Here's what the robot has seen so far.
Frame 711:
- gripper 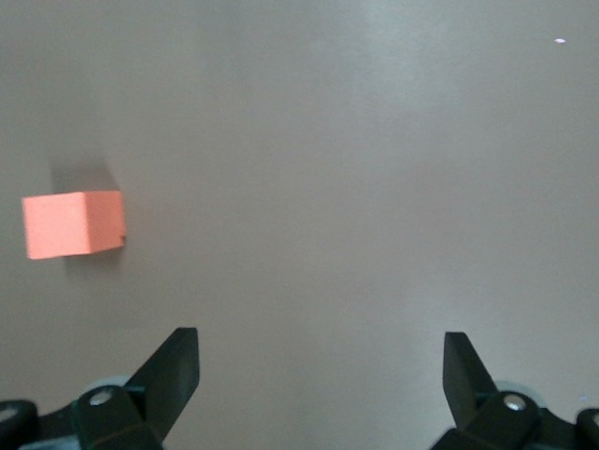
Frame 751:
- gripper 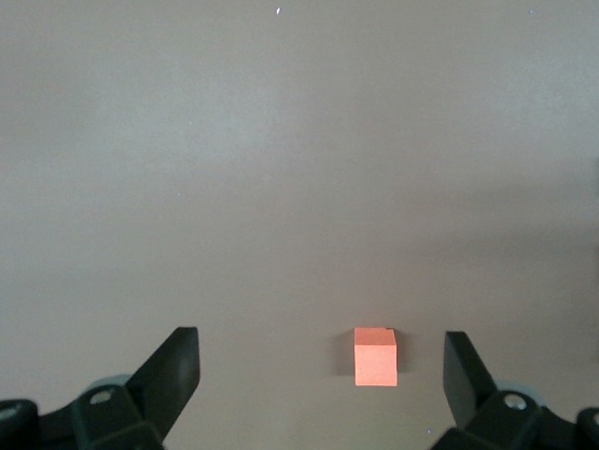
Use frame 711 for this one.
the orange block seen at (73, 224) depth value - 39.9 cm
